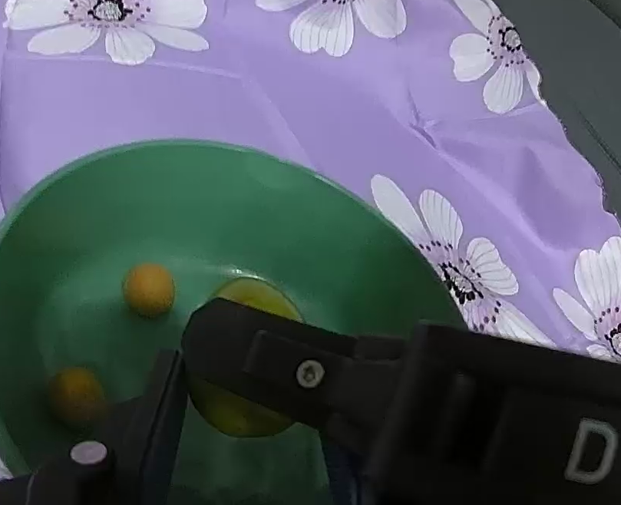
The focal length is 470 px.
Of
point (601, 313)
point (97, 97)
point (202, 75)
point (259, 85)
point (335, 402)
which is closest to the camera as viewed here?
point (335, 402)

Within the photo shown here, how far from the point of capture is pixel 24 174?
0.24m

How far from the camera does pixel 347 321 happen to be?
0.803 ft

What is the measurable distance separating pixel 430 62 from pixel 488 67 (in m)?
0.09

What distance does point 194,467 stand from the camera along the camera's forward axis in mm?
184

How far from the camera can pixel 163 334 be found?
0.22 meters

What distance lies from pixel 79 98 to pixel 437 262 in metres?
0.32

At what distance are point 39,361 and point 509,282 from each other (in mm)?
418

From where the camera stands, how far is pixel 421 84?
61.3cm

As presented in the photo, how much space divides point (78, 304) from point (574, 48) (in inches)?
29.18

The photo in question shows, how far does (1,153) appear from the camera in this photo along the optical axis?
23.9cm

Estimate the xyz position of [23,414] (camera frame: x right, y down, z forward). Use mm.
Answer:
(-100, 58, 137)

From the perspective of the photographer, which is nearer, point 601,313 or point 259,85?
point 259,85

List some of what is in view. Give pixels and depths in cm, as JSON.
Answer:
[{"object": "green bowl", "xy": [40, 222], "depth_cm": 16.2}]

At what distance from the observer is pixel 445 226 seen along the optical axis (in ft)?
1.50

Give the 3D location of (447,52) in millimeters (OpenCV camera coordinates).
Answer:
(202, -283, 614)

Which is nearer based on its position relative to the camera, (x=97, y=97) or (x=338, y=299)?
(x=338, y=299)

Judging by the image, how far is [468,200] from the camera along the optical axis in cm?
53.0
